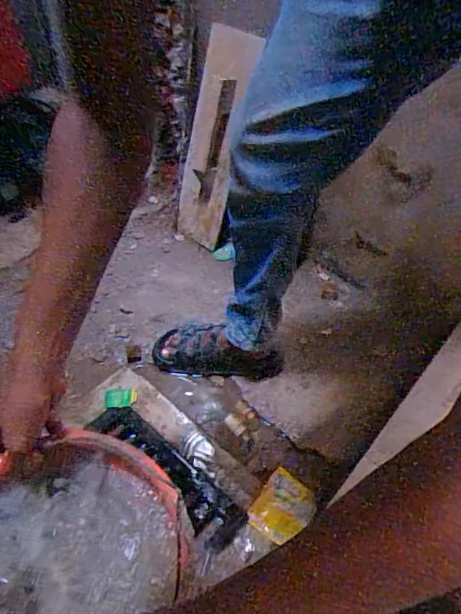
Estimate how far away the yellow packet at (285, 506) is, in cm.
87.6
